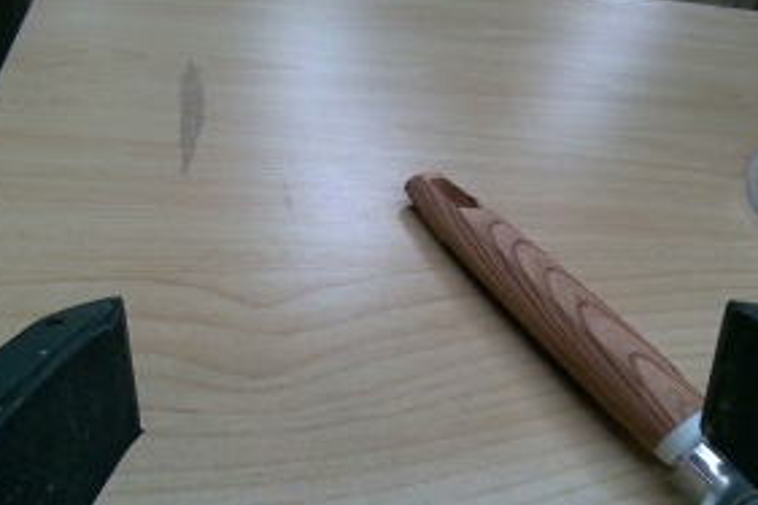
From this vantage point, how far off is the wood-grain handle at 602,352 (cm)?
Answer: 15.1 cm.
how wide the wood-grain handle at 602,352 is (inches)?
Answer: 0.8 in.
